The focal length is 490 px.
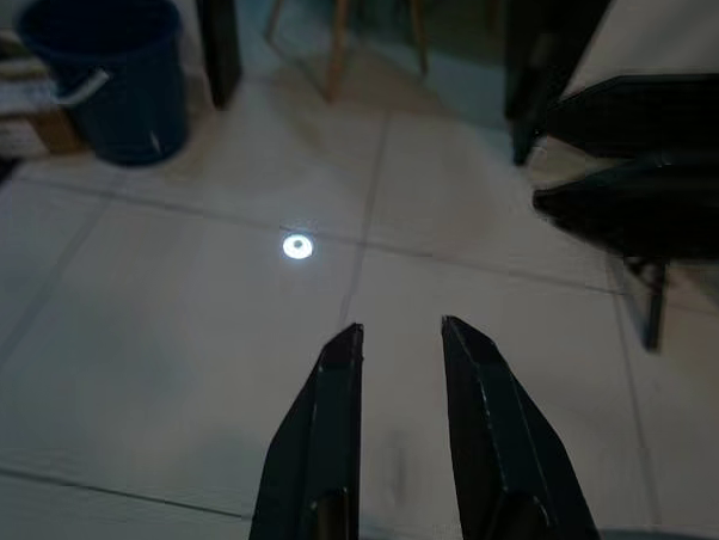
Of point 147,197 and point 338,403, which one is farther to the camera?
point 147,197

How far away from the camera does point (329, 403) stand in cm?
7.7

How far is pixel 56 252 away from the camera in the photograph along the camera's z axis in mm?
898

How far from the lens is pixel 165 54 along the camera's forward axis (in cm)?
90.3

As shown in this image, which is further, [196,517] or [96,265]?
[96,265]

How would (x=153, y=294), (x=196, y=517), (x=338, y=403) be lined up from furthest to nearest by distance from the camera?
(x=153, y=294), (x=196, y=517), (x=338, y=403)

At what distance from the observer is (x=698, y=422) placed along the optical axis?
85.0cm

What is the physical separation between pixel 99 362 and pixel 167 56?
0.574 meters

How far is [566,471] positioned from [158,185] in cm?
106.9

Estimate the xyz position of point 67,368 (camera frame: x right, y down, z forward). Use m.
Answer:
(-0.492, 0.166, 0.809)

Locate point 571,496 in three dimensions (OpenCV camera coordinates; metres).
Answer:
(0.029, 0.031, 0.065)

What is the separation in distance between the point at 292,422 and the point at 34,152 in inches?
46.34

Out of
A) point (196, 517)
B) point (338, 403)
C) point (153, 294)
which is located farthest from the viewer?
point (153, 294)

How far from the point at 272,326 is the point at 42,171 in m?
0.603

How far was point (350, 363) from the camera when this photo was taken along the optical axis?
0.288 ft

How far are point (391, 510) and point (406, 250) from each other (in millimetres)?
490

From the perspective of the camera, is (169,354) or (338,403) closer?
(338,403)

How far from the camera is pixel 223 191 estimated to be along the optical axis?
1027 mm

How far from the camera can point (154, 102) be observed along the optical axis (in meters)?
0.940

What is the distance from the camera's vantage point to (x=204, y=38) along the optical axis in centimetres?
107.0

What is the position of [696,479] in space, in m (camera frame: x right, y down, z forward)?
(0.566, 0.352, 0.800)

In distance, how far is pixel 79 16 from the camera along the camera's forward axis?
96.9 cm

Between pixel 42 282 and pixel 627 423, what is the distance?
1070mm
